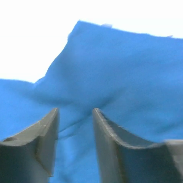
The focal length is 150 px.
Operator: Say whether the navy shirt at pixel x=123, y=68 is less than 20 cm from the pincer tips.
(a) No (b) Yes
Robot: b
